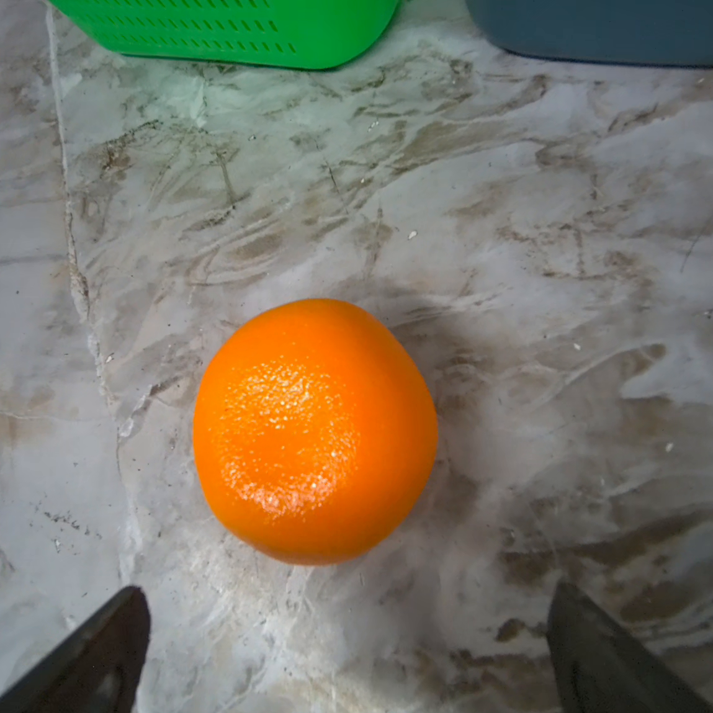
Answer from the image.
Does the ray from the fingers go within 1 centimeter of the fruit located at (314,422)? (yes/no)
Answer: no
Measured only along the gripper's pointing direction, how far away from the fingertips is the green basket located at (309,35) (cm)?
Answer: 16.5 centimeters
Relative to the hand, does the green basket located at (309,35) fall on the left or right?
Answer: left
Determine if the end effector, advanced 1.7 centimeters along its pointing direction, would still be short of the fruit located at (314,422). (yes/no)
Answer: yes
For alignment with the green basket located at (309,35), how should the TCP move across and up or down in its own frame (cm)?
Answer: left by 1.9 centimeters, up by 12.9 centimeters
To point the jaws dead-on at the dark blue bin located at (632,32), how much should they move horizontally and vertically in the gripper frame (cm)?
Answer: right by 10.3 centimeters, up by 12.3 centimeters
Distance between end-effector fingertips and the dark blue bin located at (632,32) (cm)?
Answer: 20.5 centimeters
